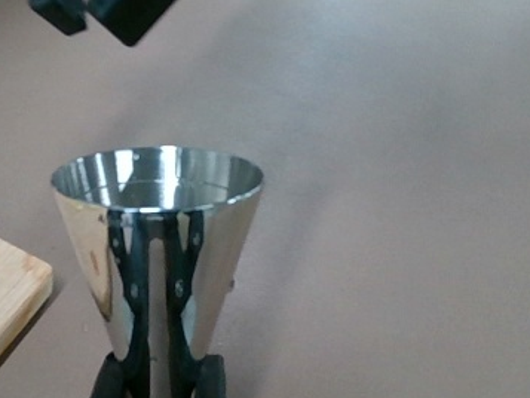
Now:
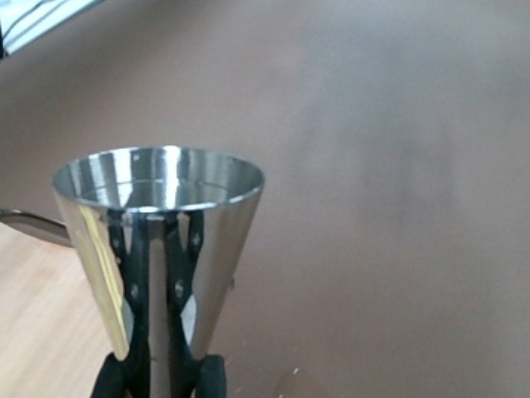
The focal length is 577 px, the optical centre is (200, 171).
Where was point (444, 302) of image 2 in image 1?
[361, 300]
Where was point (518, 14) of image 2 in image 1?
out of view
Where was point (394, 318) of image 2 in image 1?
[291, 314]
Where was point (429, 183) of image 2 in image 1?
[379, 153]
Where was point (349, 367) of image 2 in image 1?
hidden
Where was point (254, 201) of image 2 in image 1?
moved
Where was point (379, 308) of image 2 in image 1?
[275, 299]
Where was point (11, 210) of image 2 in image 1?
out of view
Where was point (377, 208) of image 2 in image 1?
[307, 177]
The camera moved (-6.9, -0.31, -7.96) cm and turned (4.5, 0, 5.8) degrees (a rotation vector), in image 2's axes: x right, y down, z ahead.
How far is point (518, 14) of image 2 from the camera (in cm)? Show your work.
Match in image 1: out of view, so can't triangulate
Depth ≈ 92.2 cm
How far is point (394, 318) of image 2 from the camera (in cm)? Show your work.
Match in image 1: (291, 314)
Lens distortion: small
With the camera's turn undone = (291, 314) rotated by (-4.5, 0, -5.8) degrees = (310, 353)
Disparity in x = 310 - 394 = -84 px
Pixels from centre = 310 - 200 = 110 px
Depth = (focal length · move right - pixels from centre · move ahead) / disparity = (577 · (-6.9) - 110 · (-7.96)) / (-84) = (-3981.3 - (-875.6)) / (-84) = -3105.7 / (-84) = 37.0 cm
